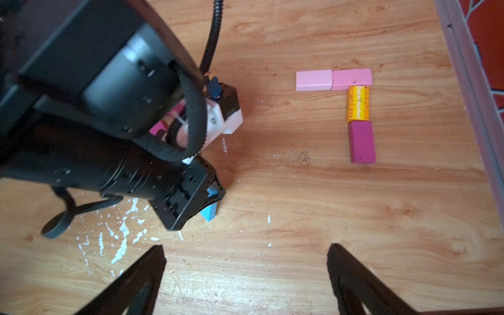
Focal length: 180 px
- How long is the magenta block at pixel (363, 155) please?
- 6.3cm
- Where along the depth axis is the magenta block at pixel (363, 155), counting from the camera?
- 26.2cm
